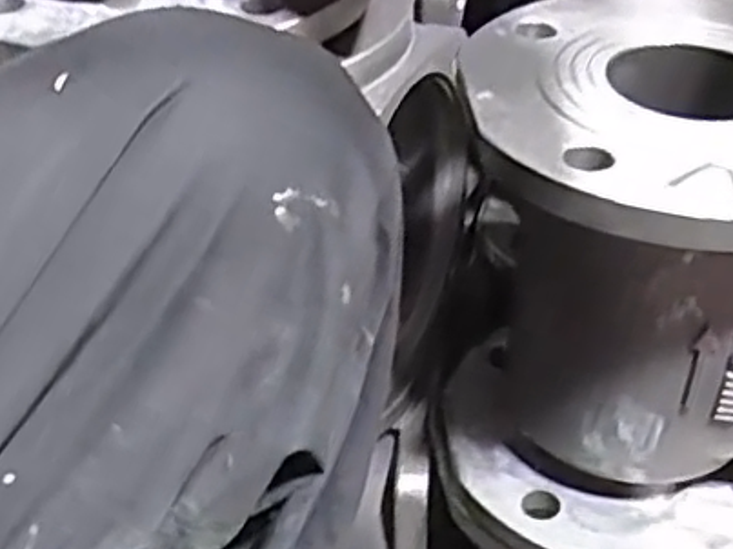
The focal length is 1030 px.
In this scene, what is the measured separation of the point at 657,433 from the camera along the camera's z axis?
1.374 feet

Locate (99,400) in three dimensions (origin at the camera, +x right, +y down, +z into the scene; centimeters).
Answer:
(-7.0, 3.3, 27.1)

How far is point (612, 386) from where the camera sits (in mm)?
422

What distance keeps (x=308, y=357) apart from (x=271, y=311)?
0.052ft

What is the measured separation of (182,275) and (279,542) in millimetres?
123

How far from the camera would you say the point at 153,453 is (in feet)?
0.908

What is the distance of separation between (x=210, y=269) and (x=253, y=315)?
17 mm

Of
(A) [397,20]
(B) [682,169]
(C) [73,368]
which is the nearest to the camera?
(C) [73,368]

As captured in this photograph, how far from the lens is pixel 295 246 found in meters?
0.281

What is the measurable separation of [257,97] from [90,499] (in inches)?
4.54

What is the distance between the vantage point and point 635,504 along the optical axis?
45.5 centimetres

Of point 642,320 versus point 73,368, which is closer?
point 73,368

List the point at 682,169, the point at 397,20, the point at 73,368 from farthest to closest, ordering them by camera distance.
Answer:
the point at 397,20
the point at 682,169
the point at 73,368

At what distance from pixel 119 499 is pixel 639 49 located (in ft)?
0.874

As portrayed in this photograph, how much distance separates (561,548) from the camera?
0.441 m

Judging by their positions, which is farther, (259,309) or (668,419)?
(668,419)

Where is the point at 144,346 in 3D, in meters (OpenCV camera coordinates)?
(-0.058, 0.019, 0.273)

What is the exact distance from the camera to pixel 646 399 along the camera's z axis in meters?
0.409

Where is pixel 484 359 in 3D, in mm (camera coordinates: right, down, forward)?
(61, 44, 530)

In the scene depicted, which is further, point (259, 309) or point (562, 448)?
point (562, 448)

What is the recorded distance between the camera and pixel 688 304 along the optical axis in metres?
0.378

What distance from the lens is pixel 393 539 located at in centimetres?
52.6

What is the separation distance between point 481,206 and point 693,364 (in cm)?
27.1
